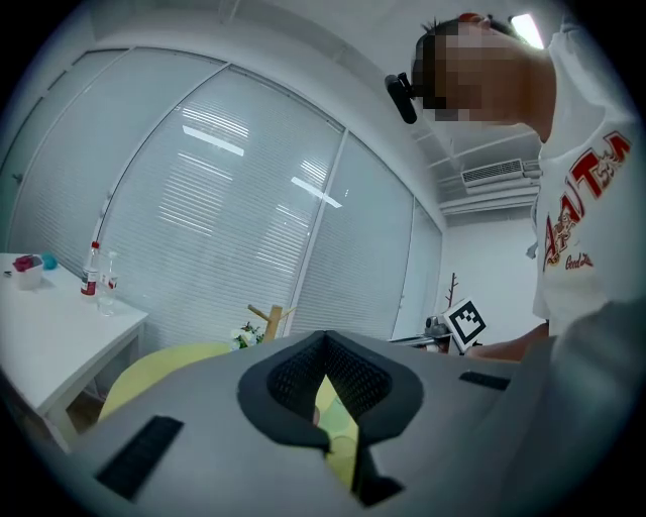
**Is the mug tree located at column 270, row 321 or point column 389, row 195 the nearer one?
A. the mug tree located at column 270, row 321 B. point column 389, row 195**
A.

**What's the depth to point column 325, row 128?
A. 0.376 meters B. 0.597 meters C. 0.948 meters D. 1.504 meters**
C.

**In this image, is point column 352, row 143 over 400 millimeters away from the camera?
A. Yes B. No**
A.

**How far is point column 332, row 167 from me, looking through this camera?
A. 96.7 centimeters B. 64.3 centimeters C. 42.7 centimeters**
A.

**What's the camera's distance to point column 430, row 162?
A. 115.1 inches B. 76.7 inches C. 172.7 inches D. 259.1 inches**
B.

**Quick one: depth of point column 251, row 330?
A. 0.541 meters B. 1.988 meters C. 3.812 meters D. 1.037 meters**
A.

